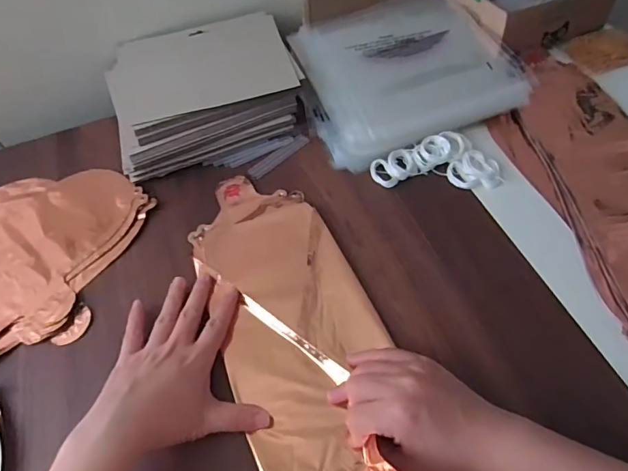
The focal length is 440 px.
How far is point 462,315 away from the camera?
15.08 inches

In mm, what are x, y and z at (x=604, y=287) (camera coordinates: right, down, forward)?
(261, 46, 381)

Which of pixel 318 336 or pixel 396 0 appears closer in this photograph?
pixel 318 336

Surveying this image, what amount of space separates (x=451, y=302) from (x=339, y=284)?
0.102 metres

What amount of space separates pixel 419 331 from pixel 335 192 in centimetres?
17.2

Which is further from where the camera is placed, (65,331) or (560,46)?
(560,46)

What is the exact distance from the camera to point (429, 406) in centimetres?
29.5

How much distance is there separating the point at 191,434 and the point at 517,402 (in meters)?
0.250

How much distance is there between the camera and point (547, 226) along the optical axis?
42.2 cm

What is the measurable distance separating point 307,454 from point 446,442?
0.353 ft

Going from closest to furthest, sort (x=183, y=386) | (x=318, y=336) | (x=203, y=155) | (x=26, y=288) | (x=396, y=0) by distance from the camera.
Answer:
(x=183, y=386) < (x=318, y=336) < (x=26, y=288) < (x=203, y=155) < (x=396, y=0)

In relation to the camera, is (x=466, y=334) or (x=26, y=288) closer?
(x=466, y=334)

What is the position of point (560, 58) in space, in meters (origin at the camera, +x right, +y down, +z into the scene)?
(0.324, -0.233, 0.547)

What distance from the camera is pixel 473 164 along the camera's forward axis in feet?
1.507

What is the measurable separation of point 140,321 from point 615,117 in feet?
1.813

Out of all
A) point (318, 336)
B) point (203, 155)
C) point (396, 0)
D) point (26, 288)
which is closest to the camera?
point (318, 336)

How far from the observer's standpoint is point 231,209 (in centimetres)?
47.2

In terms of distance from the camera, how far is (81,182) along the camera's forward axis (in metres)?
0.517

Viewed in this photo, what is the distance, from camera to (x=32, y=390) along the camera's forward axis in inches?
15.27

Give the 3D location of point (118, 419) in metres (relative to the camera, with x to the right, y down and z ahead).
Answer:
(-0.132, 0.124, 0.313)

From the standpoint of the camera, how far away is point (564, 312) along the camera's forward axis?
1.225 feet

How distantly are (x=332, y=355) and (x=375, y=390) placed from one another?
74mm

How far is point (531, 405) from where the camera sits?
342mm
